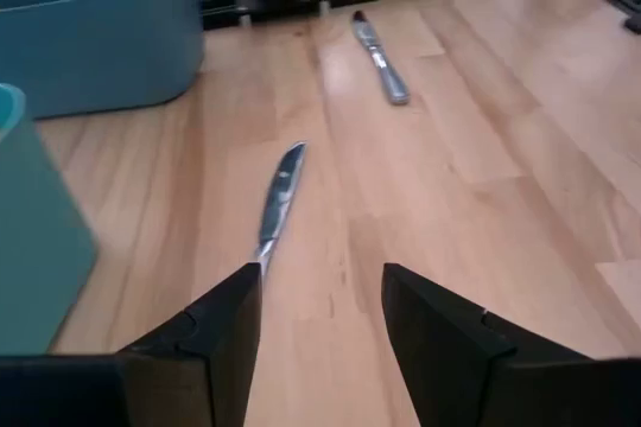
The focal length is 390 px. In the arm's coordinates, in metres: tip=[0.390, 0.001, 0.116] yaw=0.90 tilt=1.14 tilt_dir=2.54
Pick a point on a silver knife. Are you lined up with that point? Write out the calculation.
Silver knife: at (395, 88)
Spot straight below the gripper: (345, 417)
Gap right in the image ~ 0.078 m
Gap up in the image ~ 0.279 m
Image right, in the arm's axes = (cos(yaw), sin(yaw)) = (cos(0.90), sin(0.90)) = (0.622, 0.783)
Image up, in the arm's axes = (-sin(yaw), cos(yaw)) = (-0.783, 0.622)
Move = gap right * image right + gap up * image up = 0.078 * (0.622, 0.783) + 0.279 * (-0.783, 0.622) = (-0.170, 0.235) m
New position = tip + move = (0.390, 0.001) + (-0.170, 0.235) = (0.220, 0.236) m
Length of the move = sqrt((-0.170)**2 + 0.235**2) = 0.290 m
Lined up (within 0.02 m)? 0.290 >= 0.02, so no
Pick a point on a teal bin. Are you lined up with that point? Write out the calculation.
Teal bin: at (2, 249)
Spot straight below the gripper: (345, 417)
Gap right in the image ~ -0.162 m
Gap up in the image ~ 0.061 m
Image right, in the arm's axes = (cos(yaw), sin(yaw)) = (cos(0.90), sin(0.90)) = (0.622, 0.783)
Image up, in the arm's axes = (-sin(yaw), cos(yaw)) = (-0.783, 0.622)
Move = gap right * image right + gap up * image up = -0.162 * (0.622, 0.783) + 0.061 * (-0.783, 0.622) = (-0.149, -0.089) m
New position = tip + move = (0.390, 0.001) + (-0.149, -0.089) = (0.241, -0.088) m
Length of the move = sqrt((-0.149)**2 + (-0.089)**2) = 0.174 m
Lined up (within 0.02 m)? 0.174 >= 0.02, so no
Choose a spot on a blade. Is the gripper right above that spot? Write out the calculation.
Blade: at (366, 36)
Spot straight below the gripper: (345, 417)
Gap right in the image ~ 0.067 m
Gap up in the image ~ 0.398 m
Image right, in the arm's axes = (cos(yaw), sin(yaw)) = (cos(0.90), sin(0.90)) = (0.622, 0.783)
Image up, in the arm's axes = (-sin(yaw), cos(yaw)) = (-0.783, 0.622)
Move = gap right * image right + gap up * image up = 0.067 * (0.622, 0.783) + 0.398 * (-0.783, 0.622) = (-0.270, 0.300) m
New position = tip + move = (0.390, 0.001) + (-0.270, 0.300) = (0.120, 0.301) m
Length of the move = sqrt((-0.270)**2 + 0.300**2) = 0.404 m
Lined up (within 0.02 m)? 0.404 >= 0.02, so no
